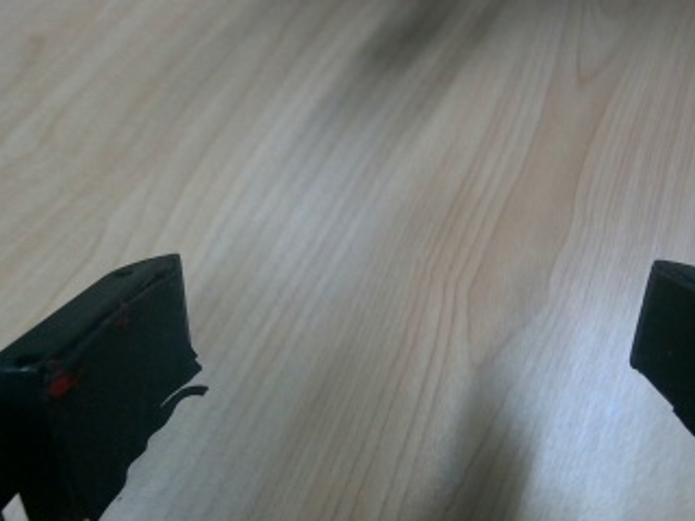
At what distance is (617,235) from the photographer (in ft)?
0.501

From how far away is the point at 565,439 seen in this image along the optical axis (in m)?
0.124

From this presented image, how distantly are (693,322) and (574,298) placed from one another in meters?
0.067

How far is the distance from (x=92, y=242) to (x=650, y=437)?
0.591 ft

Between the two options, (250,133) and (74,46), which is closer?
(250,133)

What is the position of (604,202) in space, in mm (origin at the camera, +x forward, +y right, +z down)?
(159, 89, -20)

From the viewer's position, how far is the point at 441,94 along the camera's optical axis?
18.6 centimetres

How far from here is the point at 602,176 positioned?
164mm

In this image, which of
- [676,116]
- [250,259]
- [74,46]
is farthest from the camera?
[74,46]

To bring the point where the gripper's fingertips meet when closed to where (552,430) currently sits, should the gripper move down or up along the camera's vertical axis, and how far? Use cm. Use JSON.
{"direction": "down", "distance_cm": 3.9}

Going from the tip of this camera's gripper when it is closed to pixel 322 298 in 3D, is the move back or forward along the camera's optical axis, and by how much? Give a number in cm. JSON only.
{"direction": "forward", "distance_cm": 3.4}

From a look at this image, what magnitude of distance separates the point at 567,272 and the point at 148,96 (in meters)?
0.172

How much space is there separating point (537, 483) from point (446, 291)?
58mm

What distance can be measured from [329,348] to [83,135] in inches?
5.08

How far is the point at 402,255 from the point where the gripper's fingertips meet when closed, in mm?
41

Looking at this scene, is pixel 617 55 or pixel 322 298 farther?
pixel 617 55

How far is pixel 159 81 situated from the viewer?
0.197 metres

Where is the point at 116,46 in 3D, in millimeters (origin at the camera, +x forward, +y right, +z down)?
(208, -100, -93)

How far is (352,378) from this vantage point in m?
0.135

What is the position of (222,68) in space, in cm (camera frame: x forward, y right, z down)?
(19.9, -5.2, -8.0)

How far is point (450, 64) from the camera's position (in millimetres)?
194

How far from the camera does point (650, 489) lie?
4.62 inches

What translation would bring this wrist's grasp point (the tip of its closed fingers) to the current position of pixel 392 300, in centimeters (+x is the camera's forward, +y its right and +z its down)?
(3.3, 0.0, 0.5)

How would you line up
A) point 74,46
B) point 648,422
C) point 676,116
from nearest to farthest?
point 648,422 → point 676,116 → point 74,46

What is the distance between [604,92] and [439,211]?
90mm

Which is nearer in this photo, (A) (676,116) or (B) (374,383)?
(B) (374,383)

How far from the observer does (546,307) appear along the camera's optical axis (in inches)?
5.60
